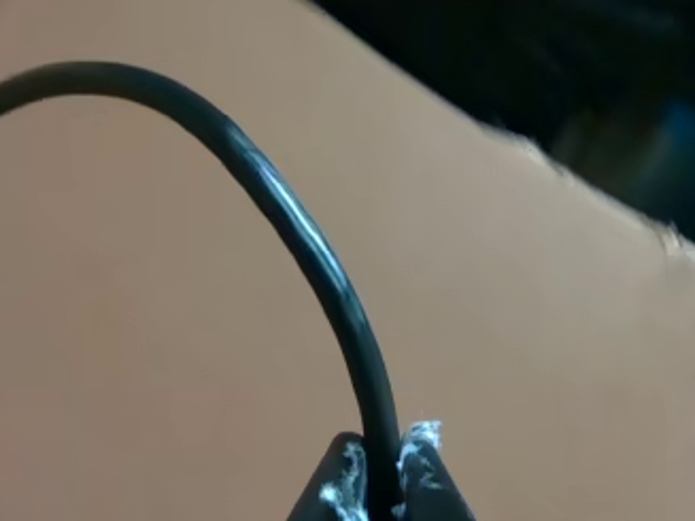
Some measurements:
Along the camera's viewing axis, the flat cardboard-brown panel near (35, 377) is 73.7 cm out.
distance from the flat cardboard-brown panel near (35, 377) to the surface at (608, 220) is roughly 59.4 cm
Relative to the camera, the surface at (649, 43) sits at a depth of 232.0 cm.
